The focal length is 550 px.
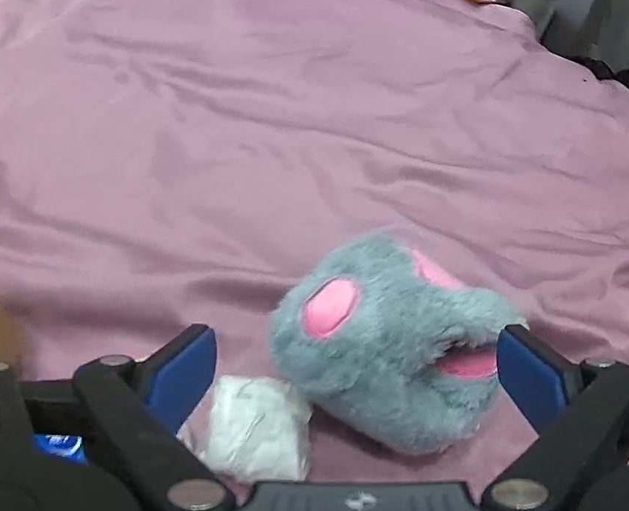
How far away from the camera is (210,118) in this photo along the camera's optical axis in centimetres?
33.9

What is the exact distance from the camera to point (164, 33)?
15.23 inches

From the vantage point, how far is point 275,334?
18.0cm

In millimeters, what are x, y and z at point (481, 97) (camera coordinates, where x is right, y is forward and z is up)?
(116, 363, 110)

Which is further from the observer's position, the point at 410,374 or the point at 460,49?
the point at 460,49

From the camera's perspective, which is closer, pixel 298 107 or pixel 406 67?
pixel 298 107

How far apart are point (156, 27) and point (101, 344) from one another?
0.266 m

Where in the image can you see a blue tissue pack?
(58, 446)

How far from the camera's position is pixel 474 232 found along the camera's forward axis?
29.3cm

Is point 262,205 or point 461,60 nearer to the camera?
point 262,205

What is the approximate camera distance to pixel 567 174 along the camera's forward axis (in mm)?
324

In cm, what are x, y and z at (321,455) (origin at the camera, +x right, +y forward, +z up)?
(0.2, 21.7, -8.2)

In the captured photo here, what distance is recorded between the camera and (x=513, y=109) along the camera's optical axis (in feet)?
1.174

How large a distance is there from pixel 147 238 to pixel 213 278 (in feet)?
0.178

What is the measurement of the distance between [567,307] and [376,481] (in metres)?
0.123

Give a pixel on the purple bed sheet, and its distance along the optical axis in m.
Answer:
(291, 123), 0.339 m

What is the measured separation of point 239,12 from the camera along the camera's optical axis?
1.337ft

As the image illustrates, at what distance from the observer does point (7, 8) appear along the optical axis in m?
0.406

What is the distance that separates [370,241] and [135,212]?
0.487 ft
